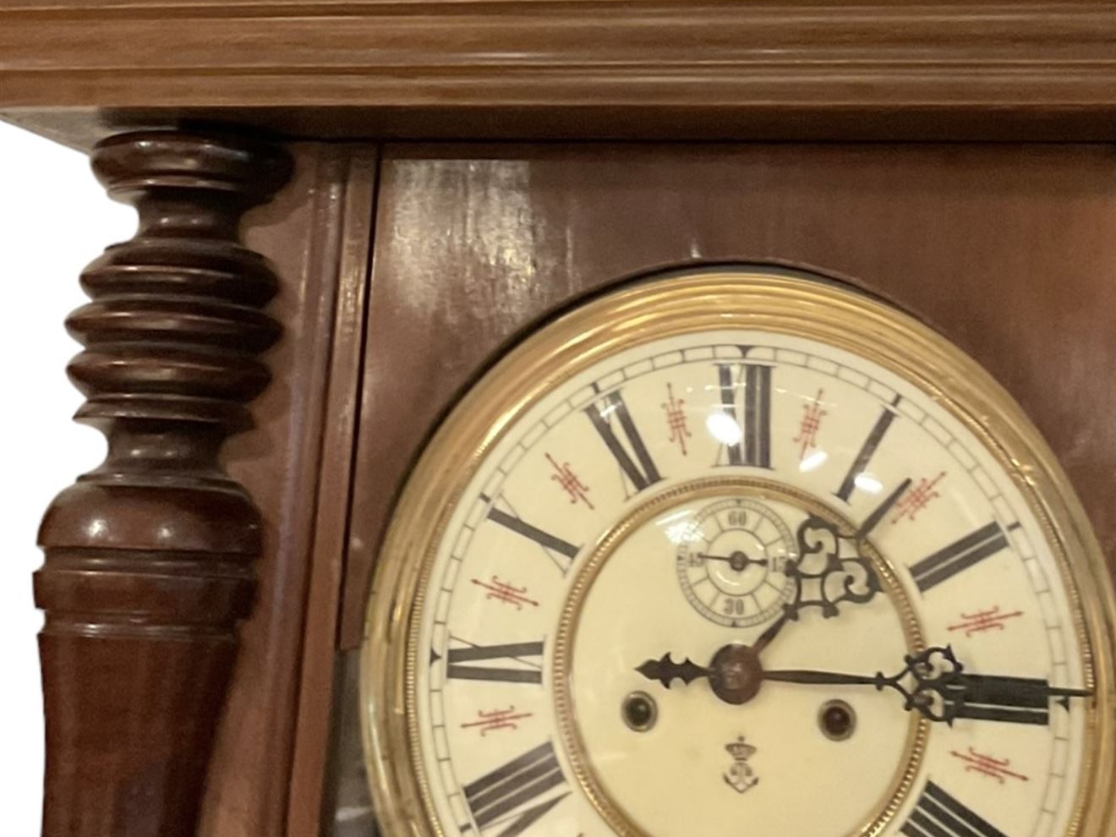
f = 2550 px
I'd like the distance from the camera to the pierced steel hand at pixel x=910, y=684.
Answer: About 61.0 centimeters.
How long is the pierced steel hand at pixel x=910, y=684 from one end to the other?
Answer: About 10.7 centimeters.
